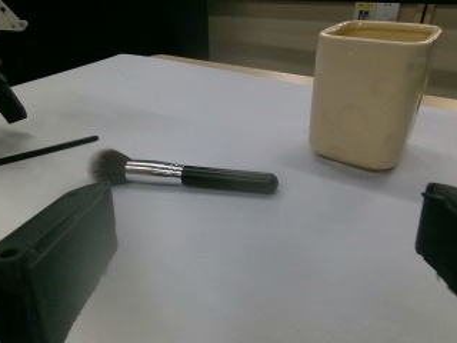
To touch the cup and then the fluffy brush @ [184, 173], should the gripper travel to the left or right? left
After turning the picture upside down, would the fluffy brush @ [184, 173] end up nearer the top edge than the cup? yes
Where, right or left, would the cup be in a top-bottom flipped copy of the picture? right
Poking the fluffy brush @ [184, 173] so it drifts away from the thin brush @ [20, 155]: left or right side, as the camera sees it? left
